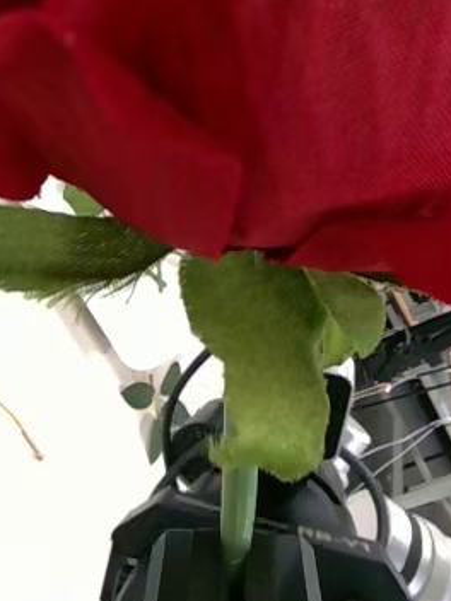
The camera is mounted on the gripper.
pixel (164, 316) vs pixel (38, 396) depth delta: 189 mm
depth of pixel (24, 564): 533 mm
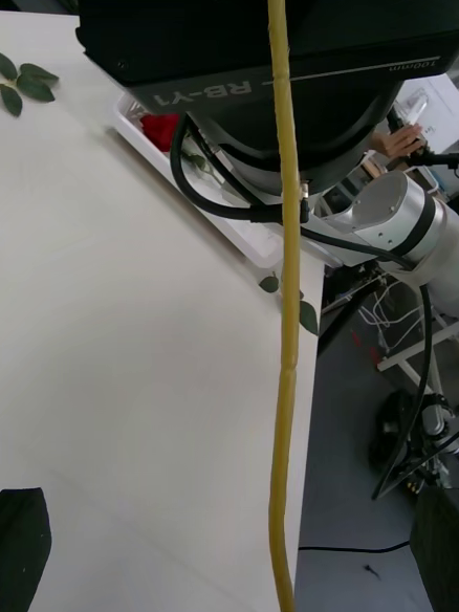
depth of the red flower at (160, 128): 667 mm
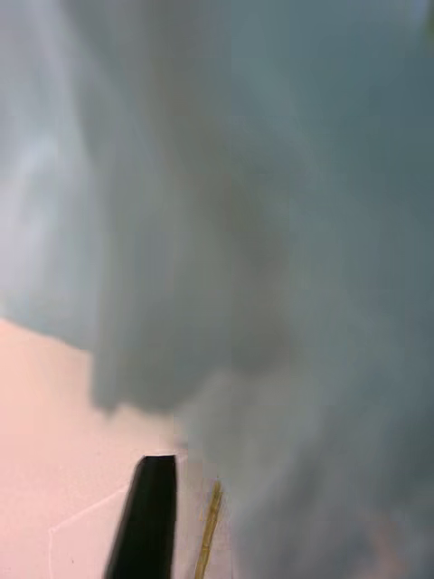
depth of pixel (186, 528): 116 mm
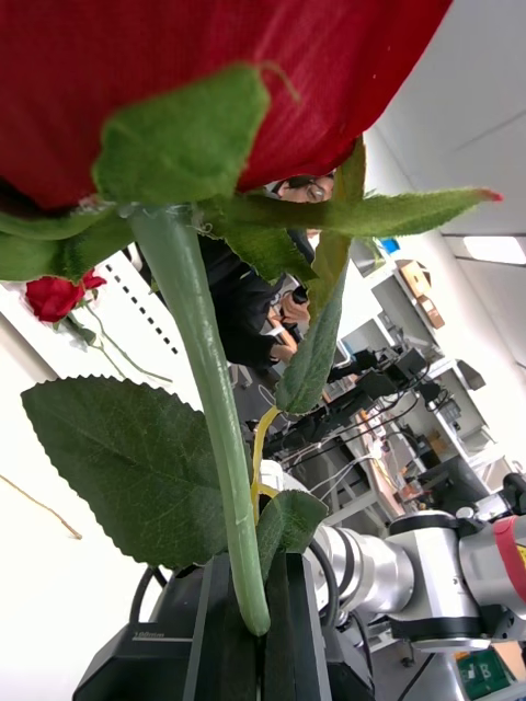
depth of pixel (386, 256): 4791 mm
